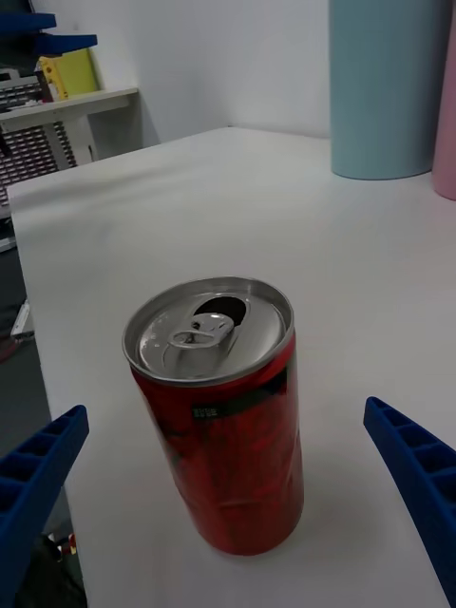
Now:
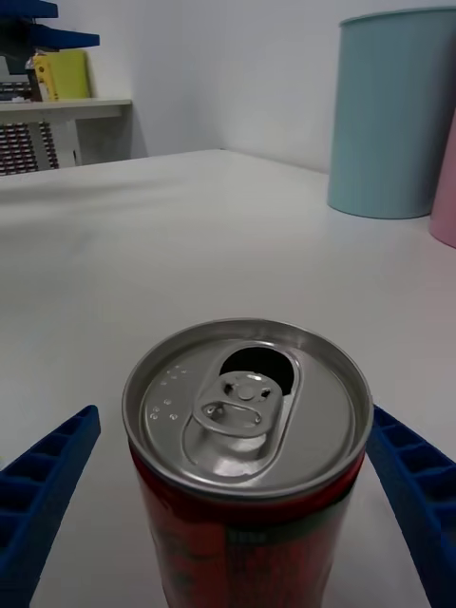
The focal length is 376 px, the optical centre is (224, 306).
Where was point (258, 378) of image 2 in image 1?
[218, 316]
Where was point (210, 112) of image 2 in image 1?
[214, 91]
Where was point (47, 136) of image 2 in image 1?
[62, 134]
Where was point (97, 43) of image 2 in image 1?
[95, 42]
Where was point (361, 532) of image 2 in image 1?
[341, 448]
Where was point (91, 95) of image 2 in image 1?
[99, 88]
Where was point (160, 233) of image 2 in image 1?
[172, 217]
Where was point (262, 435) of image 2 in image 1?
[216, 352]
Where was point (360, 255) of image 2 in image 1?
[360, 217]
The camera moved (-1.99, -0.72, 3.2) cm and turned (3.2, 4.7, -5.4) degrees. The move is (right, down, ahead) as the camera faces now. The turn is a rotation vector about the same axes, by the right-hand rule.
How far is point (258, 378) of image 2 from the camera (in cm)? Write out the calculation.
Same point in image 1: (218, 316)
Lens distortion: small
With the camera's turn undone = (218, 316) rotated by (-3.2, -4.7, 5.4) degrees = (185, 335)
Disparity in x = 185 − 258 = -73 px
Pixels from centre = 185 − 224 = -39 px
Depth = (focal length × move right − pixels from centre × move ahead) ÷ disparity = (376 × (-1.99) − (-39) × 3.2) ÷ (-73) = (-748.24 − (-124.8)) ÷ (-73) = -623.44 ÷ (-73) = 8.5 cm
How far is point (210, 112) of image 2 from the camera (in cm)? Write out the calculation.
Same point in image 1: (214, 91)
Lens distortion: small
With the camera's turn undone = (214, 91) rotated by (-3.2, -4.7, 5.4) degrees = (203, 116)
Disparity in x = 203 − 210 = -7 px, too small to triangulate
Estimated depth ≈ 105.1 cm
